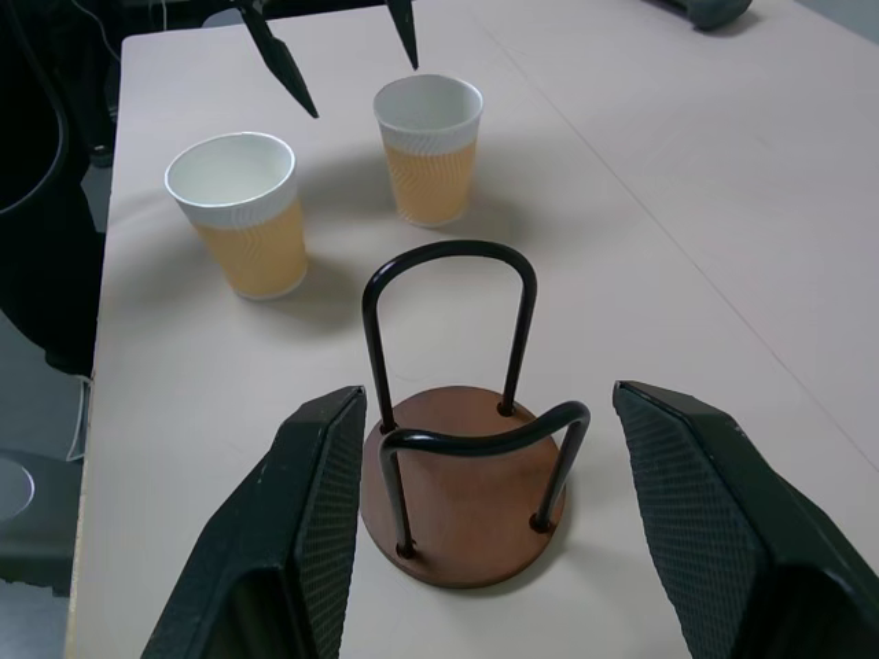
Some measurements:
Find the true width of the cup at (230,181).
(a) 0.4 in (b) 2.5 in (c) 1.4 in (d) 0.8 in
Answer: b
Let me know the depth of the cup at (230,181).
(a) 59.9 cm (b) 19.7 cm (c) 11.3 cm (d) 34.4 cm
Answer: d
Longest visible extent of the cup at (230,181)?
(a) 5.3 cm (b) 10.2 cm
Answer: b
